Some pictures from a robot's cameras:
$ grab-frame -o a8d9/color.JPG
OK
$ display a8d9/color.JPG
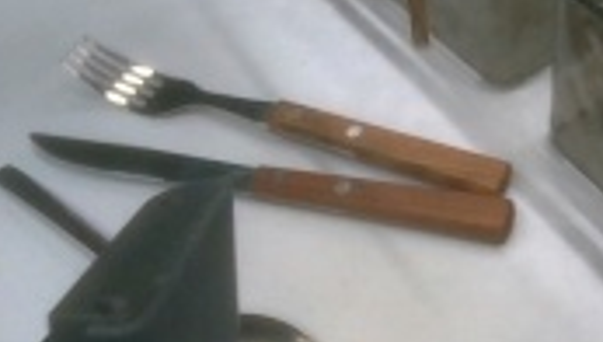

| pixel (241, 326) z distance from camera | 25.9 centimetres |
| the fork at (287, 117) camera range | 30.5 centimetres |
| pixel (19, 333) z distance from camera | 27.7 centimetres |
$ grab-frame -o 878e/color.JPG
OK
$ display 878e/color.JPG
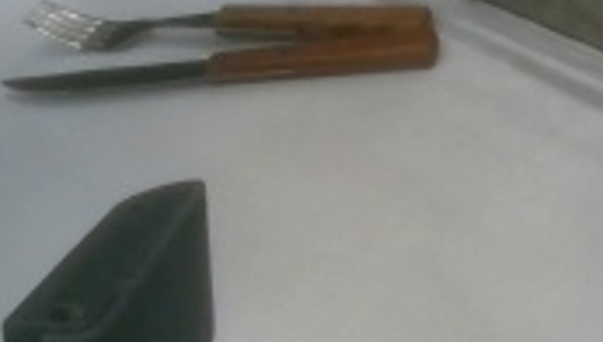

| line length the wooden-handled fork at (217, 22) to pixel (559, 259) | 19.4 centimetres |
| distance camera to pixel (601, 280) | 20.7 centimetres |
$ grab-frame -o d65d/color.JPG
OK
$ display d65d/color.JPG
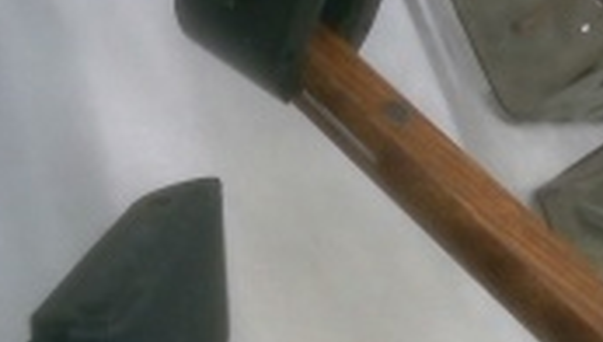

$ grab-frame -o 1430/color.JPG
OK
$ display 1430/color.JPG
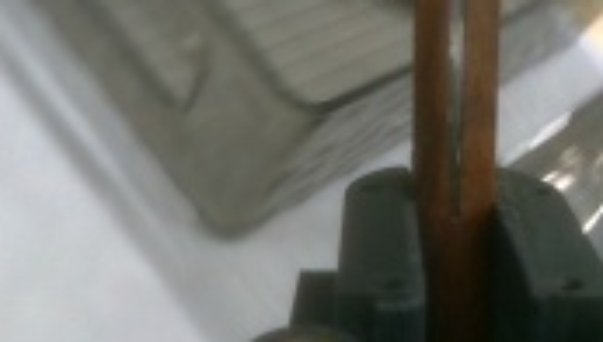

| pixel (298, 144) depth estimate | 21.0 centimetres |
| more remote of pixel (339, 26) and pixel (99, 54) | pixel (339, 26) |
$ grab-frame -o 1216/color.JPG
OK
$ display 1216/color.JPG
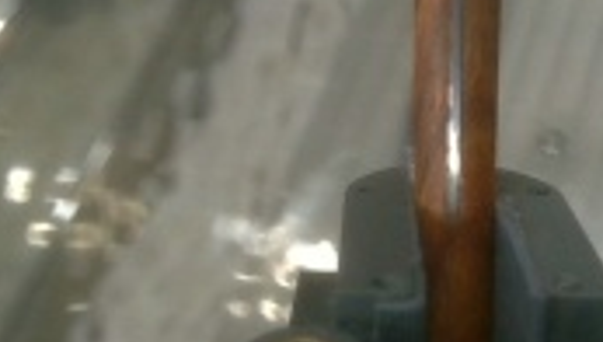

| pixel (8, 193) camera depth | 26.4 centimetres |
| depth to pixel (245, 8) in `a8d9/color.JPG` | 37.3 centimetres |
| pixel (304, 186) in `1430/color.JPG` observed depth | 25.9 centimetres |
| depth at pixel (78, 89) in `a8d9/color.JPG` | 35.7 centimetres |
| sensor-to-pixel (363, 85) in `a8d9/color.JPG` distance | 32.4 centimetres |
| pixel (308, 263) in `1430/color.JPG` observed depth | 26.1 centimetres |
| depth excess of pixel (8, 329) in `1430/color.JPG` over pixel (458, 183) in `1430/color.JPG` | 13.9 centimetres |
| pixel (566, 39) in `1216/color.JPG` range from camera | 22.5 centimetres |
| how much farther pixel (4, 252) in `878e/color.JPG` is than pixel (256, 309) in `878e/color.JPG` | 5.2 centimetres |
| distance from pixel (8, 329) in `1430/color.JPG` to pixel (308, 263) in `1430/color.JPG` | 9.5 centimetres |
